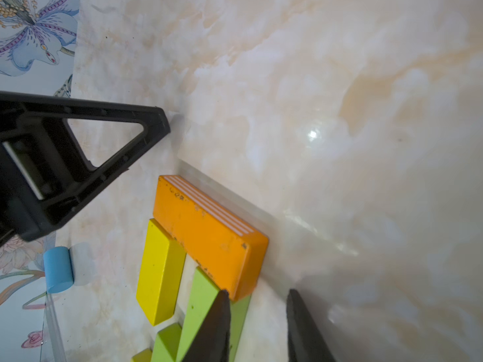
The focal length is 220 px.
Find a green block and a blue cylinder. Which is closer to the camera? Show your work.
Green block: at (201, 305), depth ≈ 11.0 cm
Blue cylinder: at (58, 270), depth ≈ 32.5 cm
Depths: 11.0 < 32.5
Closer to the camera: green block
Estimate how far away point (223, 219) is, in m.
0.106
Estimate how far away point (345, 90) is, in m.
0.085
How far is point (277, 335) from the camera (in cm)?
10.0
